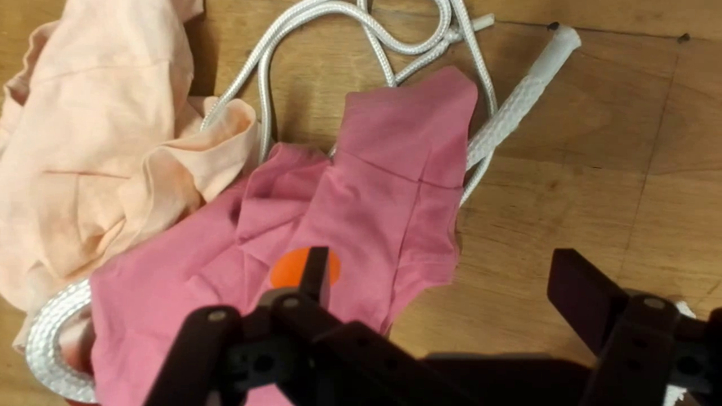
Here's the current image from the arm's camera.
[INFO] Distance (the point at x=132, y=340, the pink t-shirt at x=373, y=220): 13.7 cm
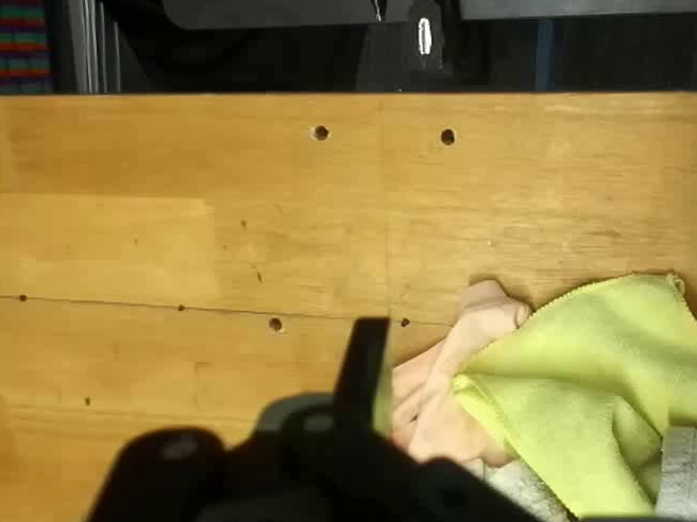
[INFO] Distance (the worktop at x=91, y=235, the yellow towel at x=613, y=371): 36.5 cm
